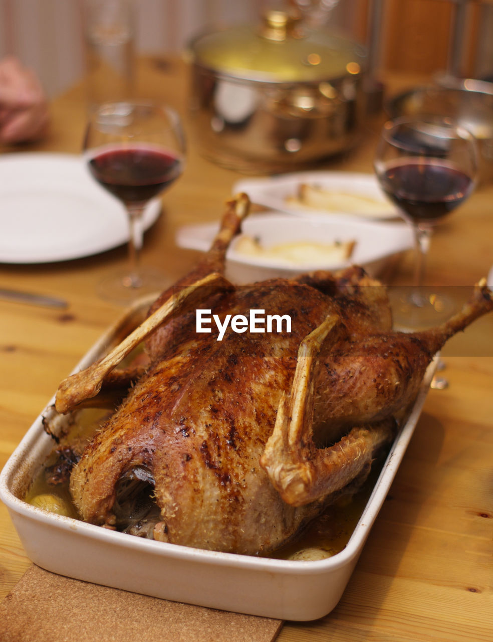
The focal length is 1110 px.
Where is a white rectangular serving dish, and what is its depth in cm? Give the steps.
Position in the image: (302, 229)
Endpoints: (179, 245), (412, 241)
Apparent size = √((412 - 179)² + (245 - 241)²) = 233 px
Actual size ≈ 26.3 cm
Depth = focal length · actual size / apparent size = 1110 · 26.3 / 233 = 125.3 cm
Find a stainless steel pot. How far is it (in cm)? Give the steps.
Position in the image: (275, 94)
Endpoints: (191, 102), (361, 87)
Apparent size = √((361 - 191)² + (102 - 87)²) = 171 px
Actual size ≈ 22.3 cm
Depth = focal length · actual size / apparent size = 1110 · 22.3 / 171 = 144.8 cm
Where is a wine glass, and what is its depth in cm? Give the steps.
Position in the image: (426, 193)
Endpoints: (422, 324), (426, 116)
Apparent size = √((426 - 422)² + (324 - 116)²) = 208 px
Actual size ≈ 22.4 cm
Depth = focal length · actual size / apparent size = 1110 · 22.4 / 208 = 119.5 cm
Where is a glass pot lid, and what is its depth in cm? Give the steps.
Position in the image: (279, 52)
Endpoints: (190, 48), (366, 56)
Apparent size = √((366 - 190)² + (56 - 48)²) = 176 px
Actual size ≈ 22.9 cm
Depth = focal length · actual size / apparent size = 1110 · 22.9 / 176 = 144.4 cm
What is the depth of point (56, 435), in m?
0.955
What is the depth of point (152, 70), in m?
1.857
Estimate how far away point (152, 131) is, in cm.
119.5
